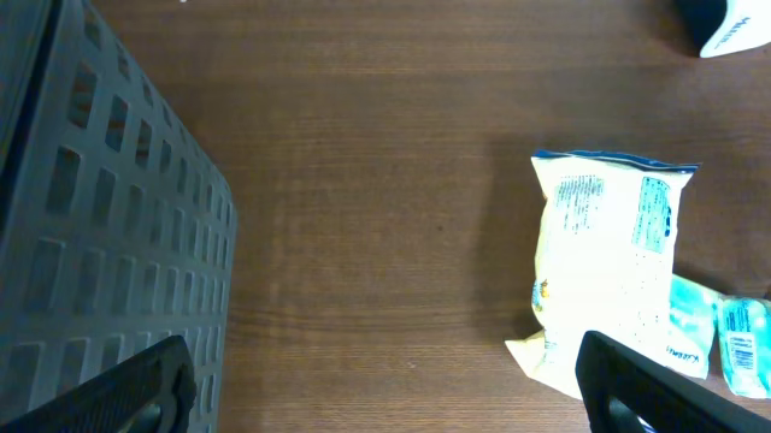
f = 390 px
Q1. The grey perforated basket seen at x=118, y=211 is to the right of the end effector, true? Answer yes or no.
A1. No

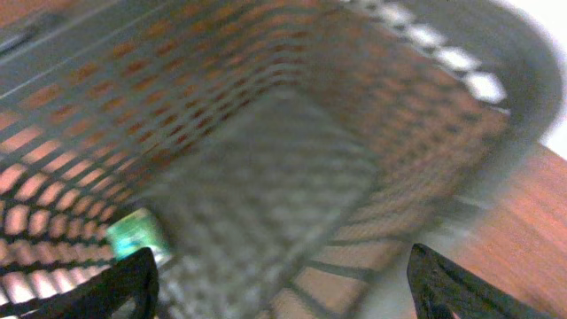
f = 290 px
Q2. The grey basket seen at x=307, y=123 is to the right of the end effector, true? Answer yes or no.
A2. Yes

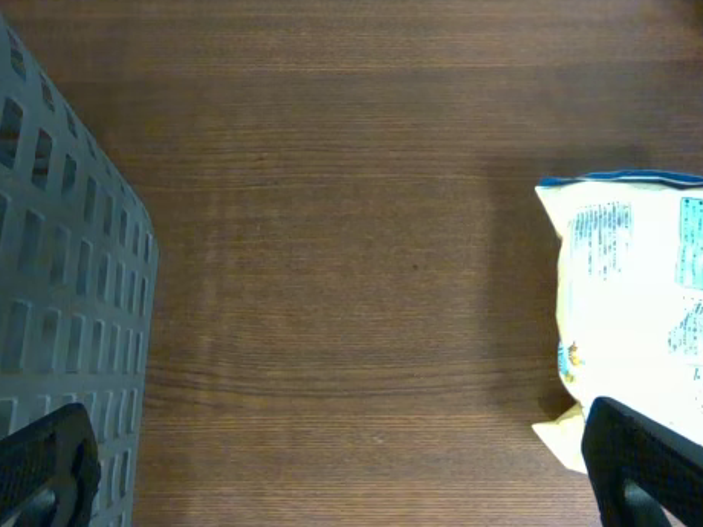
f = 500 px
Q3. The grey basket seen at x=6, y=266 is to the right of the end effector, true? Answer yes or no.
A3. No

